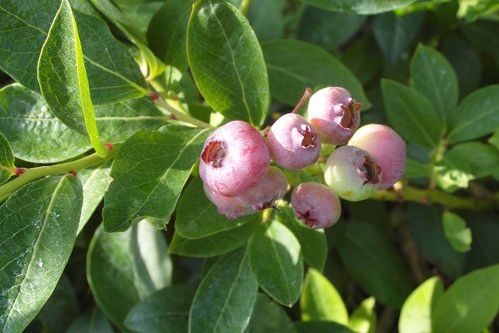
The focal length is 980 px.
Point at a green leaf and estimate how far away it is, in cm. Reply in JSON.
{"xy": [150, 174], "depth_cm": 17.6}
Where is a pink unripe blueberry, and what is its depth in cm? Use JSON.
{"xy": [234, 159], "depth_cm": 15.5}
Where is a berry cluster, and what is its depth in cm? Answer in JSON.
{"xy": [299, 151], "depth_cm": 16.0}
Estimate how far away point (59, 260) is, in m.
0.171
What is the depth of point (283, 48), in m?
0.231
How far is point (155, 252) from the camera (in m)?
0.236
